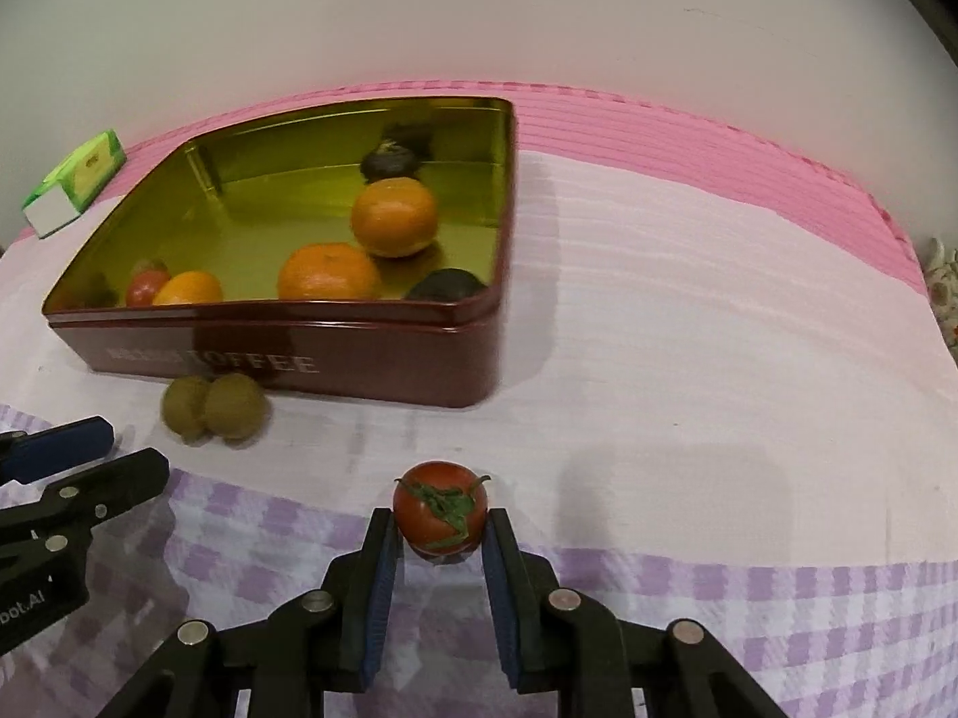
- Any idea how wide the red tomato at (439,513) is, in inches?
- about 1.0 in
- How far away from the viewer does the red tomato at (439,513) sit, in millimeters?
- about 107 mm
